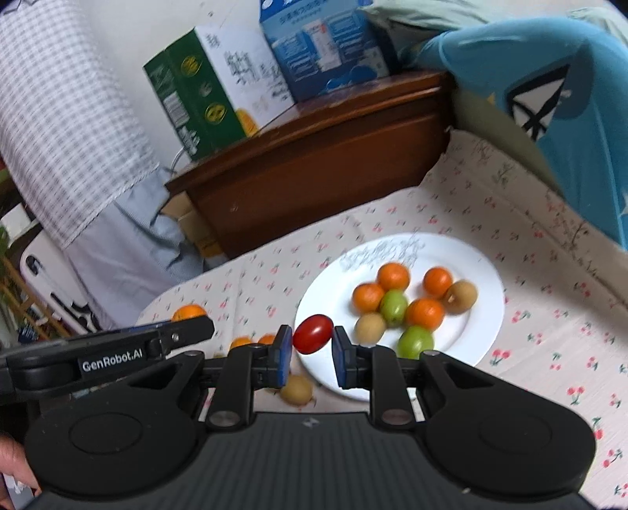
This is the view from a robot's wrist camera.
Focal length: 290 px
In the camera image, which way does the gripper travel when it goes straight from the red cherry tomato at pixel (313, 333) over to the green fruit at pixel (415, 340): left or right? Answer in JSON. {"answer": "right"}
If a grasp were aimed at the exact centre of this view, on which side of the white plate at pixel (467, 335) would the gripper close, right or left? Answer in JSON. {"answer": "left"}
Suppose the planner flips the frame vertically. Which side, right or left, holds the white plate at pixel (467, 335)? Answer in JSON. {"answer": "right"}
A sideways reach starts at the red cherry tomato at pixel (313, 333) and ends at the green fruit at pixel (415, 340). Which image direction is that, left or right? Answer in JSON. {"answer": "right"}
